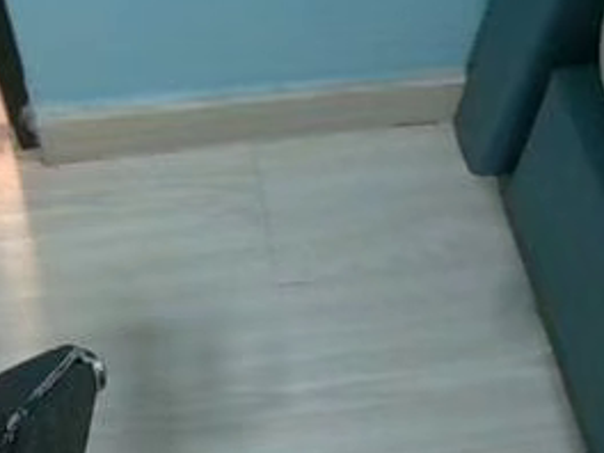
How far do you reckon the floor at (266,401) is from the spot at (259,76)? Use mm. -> 301
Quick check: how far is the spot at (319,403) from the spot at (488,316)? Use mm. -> 184
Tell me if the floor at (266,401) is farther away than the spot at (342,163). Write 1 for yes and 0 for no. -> 0
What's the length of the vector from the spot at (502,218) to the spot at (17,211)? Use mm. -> 474
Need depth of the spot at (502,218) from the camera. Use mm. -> 933
